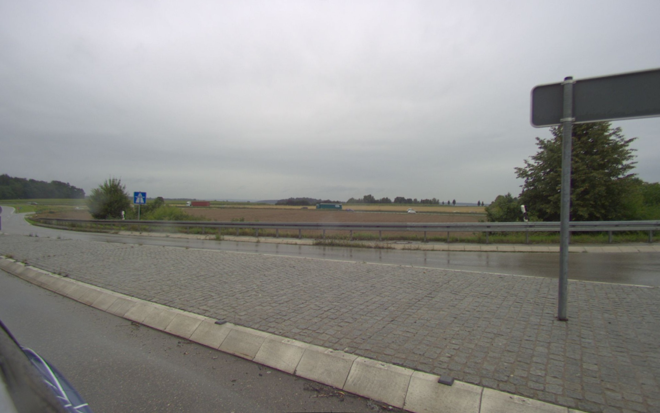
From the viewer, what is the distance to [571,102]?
3.61 m

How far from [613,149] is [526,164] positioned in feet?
11.0

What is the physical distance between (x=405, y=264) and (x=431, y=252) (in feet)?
4.76

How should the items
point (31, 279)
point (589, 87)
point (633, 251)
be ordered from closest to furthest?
1. point (589, 87)
2. point (31, 279)
3. point (633, 251)

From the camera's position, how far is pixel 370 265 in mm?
13619

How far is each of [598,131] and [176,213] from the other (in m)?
28.1

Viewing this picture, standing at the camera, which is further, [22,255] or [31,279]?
[22,255]

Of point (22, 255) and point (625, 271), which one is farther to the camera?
point (625, 271)

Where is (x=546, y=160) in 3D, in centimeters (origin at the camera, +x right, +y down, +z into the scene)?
(1050, -207, 1626)

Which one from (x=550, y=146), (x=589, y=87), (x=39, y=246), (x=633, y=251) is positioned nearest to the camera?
(x=589, y=87)

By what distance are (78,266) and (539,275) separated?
13.2 metres

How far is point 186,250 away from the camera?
10472 millimetres

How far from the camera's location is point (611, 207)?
15618 mm

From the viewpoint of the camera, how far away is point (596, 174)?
14.4 m

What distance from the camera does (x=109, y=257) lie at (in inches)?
347

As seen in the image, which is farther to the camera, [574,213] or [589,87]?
[574,213]

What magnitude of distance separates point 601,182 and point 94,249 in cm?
1975

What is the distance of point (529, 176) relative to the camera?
1685 centimetres

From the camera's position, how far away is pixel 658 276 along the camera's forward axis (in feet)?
36.2

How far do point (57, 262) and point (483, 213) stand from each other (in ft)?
63.5

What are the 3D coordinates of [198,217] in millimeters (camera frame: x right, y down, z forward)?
(-10740, 1029, 29076)

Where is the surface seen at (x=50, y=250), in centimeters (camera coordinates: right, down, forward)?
(-855, 137, 1068)

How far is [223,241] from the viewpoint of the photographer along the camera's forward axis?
16.7m
